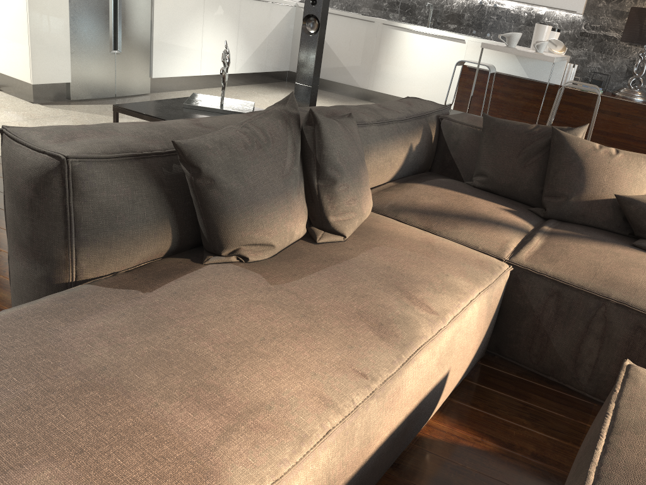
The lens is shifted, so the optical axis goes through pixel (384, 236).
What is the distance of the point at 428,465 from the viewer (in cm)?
148

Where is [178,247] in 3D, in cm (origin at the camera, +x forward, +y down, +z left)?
(148, 3, 55)

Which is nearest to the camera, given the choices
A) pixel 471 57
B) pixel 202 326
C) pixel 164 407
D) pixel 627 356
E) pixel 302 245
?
pixel 164 407

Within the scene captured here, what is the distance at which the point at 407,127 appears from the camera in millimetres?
2500

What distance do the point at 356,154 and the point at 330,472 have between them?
1023 millimetres

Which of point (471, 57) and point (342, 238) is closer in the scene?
point (342, 238)

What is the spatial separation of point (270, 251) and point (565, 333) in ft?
3.27

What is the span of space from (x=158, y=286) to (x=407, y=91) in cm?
598

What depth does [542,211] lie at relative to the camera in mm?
2298

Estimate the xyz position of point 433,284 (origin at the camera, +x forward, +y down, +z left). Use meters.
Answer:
(1.57, 0.13, -0.14)

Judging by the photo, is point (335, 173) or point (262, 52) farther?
point (262, 52)

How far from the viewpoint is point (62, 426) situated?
2.81ft

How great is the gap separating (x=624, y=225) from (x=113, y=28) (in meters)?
4.33

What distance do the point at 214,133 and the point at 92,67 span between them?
3.77m

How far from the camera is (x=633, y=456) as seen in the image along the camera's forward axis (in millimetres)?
1054

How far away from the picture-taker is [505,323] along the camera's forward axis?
1914 millimetres

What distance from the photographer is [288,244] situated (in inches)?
61.5

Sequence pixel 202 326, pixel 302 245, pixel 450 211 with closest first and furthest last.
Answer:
pixel 202 326
pixel 302 245
pixel 450 211

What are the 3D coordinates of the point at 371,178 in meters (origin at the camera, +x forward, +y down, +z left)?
(2.28, -0.24, 0.05)

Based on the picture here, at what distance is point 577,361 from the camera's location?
1829 mm

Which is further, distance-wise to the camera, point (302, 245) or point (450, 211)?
point (450, 211)

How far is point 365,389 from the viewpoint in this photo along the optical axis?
111cm

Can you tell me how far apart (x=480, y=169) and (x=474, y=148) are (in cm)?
20
